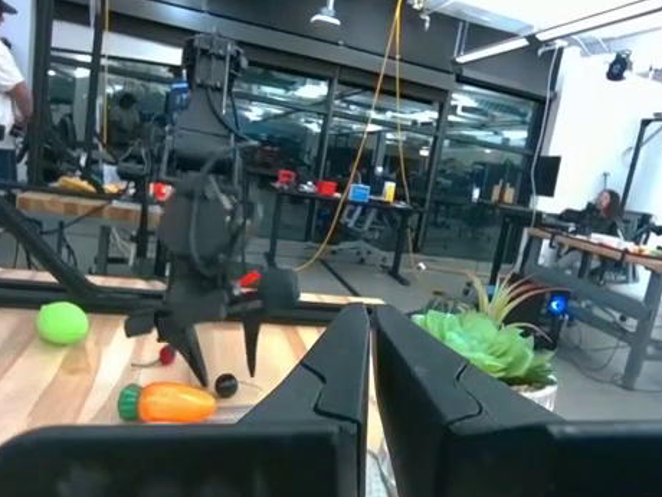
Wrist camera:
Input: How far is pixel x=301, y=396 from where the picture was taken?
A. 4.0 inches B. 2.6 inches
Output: B
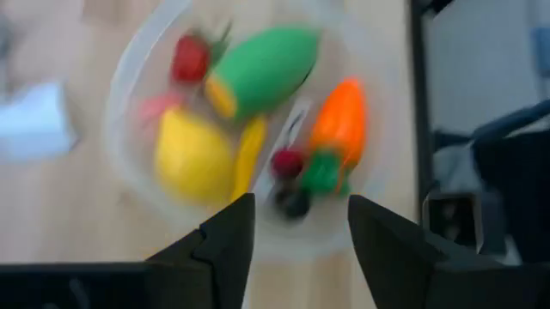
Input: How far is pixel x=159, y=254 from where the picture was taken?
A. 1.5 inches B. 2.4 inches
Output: B
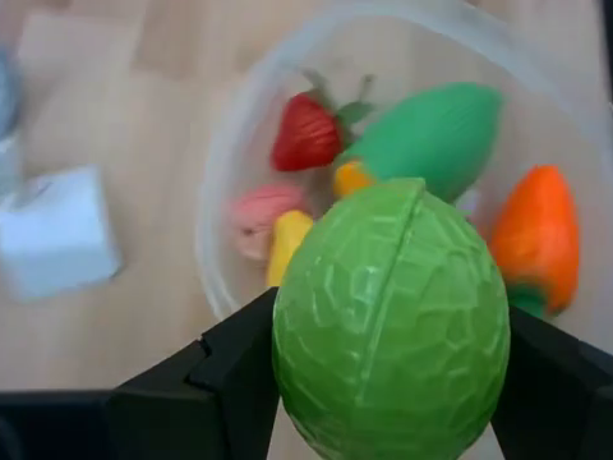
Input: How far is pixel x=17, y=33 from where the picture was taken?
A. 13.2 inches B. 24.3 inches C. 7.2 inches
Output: C
